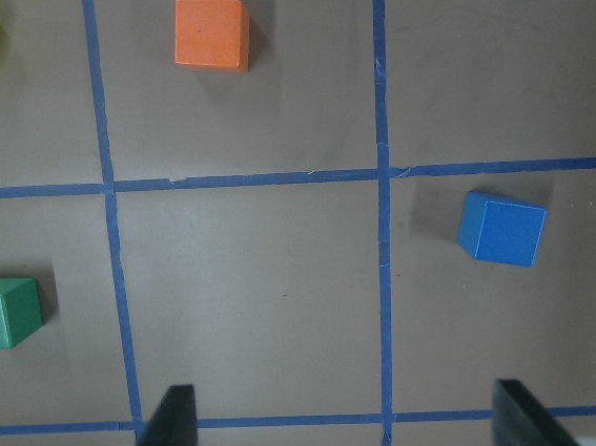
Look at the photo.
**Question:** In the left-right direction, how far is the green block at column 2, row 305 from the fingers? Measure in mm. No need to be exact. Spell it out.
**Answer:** left two hundred sixty-six millimetres

